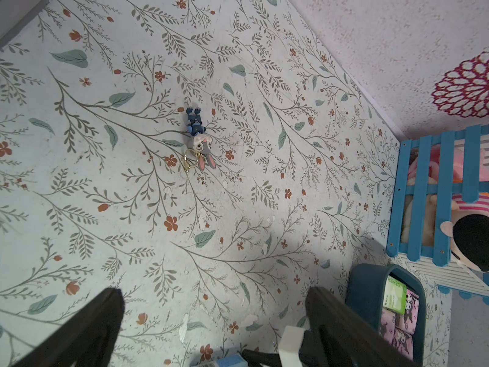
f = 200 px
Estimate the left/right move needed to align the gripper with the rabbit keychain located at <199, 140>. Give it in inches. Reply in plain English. The horizontal offset in the image from the tool tip to the rabbit keychain located at <199, 140> is 1.0 in left.
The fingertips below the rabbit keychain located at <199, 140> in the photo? Yes.
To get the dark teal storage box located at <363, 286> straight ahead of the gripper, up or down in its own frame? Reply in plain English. For pointing at the dark teal storage box located at <363, 286>, the required vertical shift in the gripper's frame is down.
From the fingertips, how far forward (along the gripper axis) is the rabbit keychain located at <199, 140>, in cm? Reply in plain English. In the gripper's forward direction, the gap from the tips to the rabbit keychain located at <199, 140> measures 19.8 cm.
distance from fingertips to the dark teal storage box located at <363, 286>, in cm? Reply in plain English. The gap between the jaw tips and the dark teal storage box located at <363, 286> is about 41.2 cm.
